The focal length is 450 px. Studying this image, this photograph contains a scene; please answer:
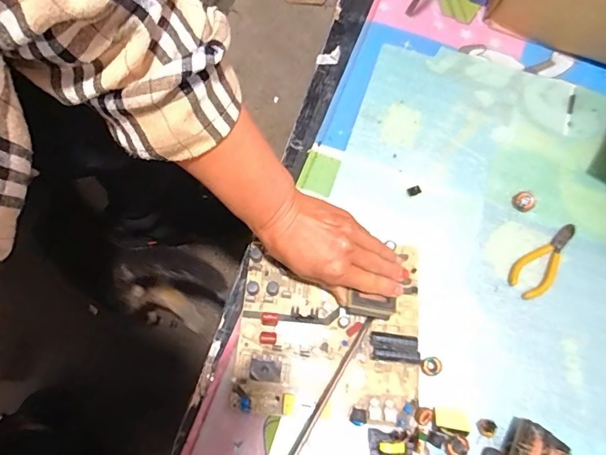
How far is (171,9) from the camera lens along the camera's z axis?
0.916ft

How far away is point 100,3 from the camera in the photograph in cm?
22.9

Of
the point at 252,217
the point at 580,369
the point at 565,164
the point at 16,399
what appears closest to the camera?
the point at 252,217

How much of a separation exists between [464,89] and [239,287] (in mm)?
374

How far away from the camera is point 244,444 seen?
41.3 centimetres

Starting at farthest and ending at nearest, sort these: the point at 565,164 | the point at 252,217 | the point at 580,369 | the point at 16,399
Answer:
1. the point at 16,399
2. the point at 565,164
3. the point at 580,369
4. the point at 252,217

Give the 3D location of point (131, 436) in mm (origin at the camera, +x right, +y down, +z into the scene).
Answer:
(-260, 316, 675)

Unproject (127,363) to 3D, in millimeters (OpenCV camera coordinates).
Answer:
(-284, 220, 723)

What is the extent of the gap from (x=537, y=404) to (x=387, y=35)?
1.528 ft

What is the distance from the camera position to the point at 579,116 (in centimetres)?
56.1

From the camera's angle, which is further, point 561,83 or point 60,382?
point 60,382

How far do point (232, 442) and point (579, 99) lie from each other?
1.881 ft

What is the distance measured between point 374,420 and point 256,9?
896mm

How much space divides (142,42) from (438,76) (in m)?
0.420

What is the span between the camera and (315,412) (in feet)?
1.383

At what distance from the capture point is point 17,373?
26.03 inches

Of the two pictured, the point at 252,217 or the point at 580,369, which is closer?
the point at 252,217

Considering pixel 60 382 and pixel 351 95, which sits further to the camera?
pixel 60 382

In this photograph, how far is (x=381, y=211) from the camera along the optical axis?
50.7cm

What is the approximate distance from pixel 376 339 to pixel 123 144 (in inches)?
11.40

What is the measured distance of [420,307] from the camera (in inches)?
18.26

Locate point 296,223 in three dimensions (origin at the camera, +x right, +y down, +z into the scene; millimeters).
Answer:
(-6, -4, 408)

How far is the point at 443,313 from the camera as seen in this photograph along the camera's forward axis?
1.528 ft
